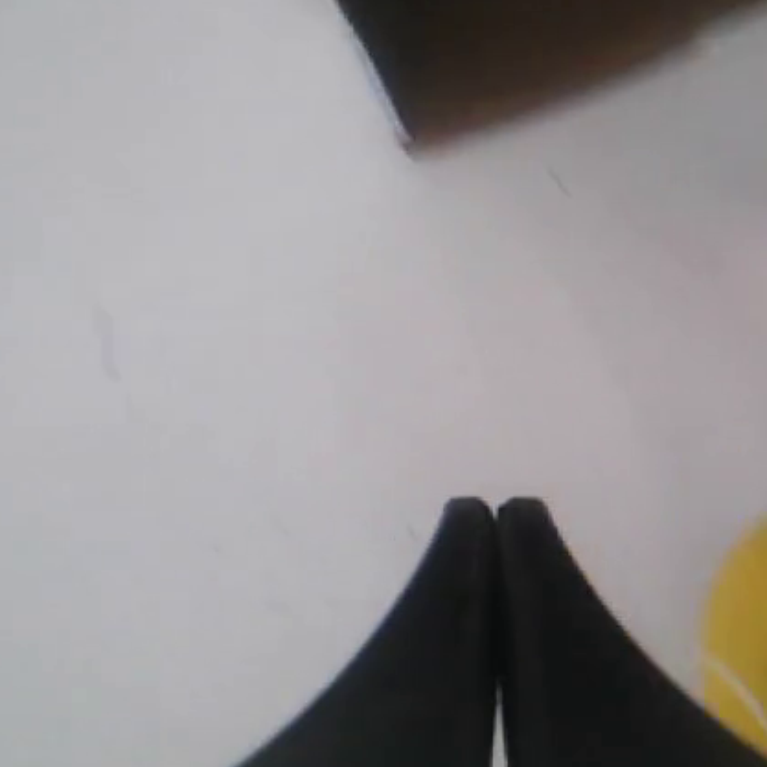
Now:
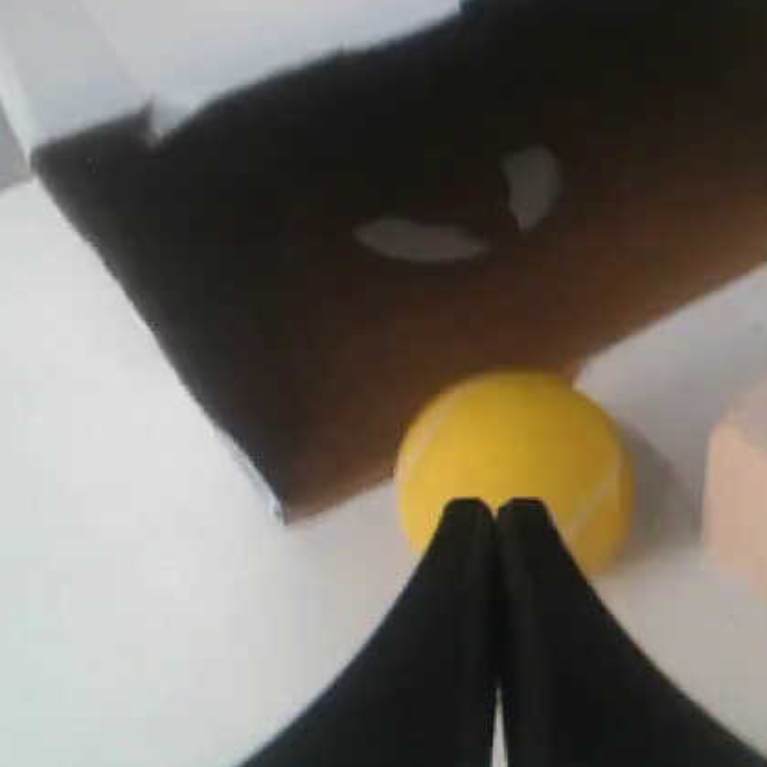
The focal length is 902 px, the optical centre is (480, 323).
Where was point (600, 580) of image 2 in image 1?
[683, 238]
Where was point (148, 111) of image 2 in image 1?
out of view
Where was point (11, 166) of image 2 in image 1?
out of view
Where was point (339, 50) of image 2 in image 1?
out of view
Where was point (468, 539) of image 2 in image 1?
on the gripper
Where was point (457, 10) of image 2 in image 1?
out of view
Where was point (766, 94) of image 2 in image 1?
out of view
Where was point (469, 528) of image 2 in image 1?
on the gripper
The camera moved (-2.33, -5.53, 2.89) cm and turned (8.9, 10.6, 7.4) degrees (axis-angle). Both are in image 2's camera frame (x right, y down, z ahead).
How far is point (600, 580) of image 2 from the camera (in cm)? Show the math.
Same point in image 1: (683, 238)
Lens distortion: small
With the camera's turn undone = (683, 238) rotated by (-8.9, -10.6, -7.4) degrees = (509, 365)
Parallax in y = 365 - 580 = -215 px
Pixels from centre = 365 - 323 = 42 px
Depth = (focal length × move down - pixels from centre × move ahead) / parallax = (902 × (-5.53) - 42 × 2.89) / (-215) = (-4988.06 - 121.38) / (-215) = -5109.44 / (-215) = 23.8 cm
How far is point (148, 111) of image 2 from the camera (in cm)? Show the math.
Same point in image 1: out of view, so can't triangulate
Estimated depth ≈ 17.3 cm
